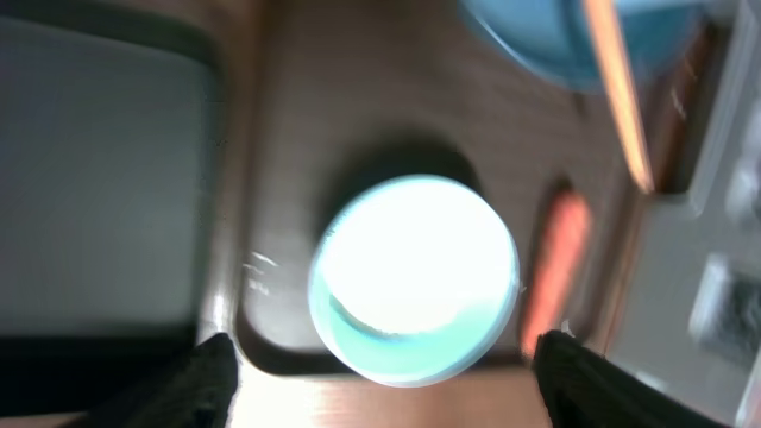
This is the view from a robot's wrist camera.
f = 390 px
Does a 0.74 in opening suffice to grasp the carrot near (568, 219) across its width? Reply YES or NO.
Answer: NO.
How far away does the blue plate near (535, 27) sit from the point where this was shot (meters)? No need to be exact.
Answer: 0.25 m or so.
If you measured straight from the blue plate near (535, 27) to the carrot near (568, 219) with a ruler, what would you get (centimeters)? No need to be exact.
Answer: Around 13 cm.
